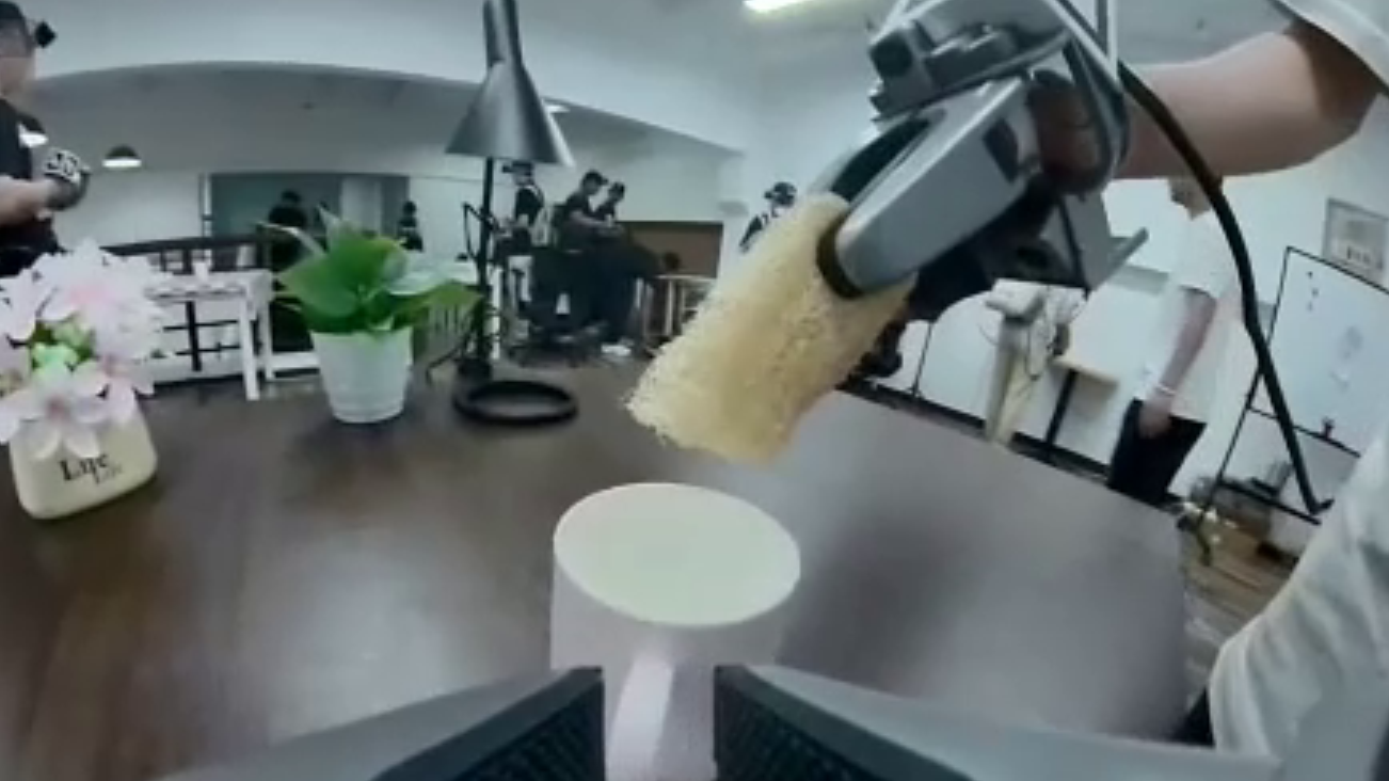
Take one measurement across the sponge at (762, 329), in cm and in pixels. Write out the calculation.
True span ~ 4.6 cm
Edges: (718, 291), (830, 387)
Span in the image = sqrt((830 - 718)**2 + (387 - 291)**2) = 148 px
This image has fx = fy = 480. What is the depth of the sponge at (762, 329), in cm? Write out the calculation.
Distance from the camera = focal length * true span / span in the image = 480 * 4.6 / 148 = 14.9 cm
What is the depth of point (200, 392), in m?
2.376
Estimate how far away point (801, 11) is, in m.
3.208
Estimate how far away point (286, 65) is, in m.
2.249
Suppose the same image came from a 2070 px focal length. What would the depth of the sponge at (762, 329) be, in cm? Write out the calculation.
Distance from the camera = focal length * true span / span in the image = 2070 * 4.6 / 148 = 64.3 cm
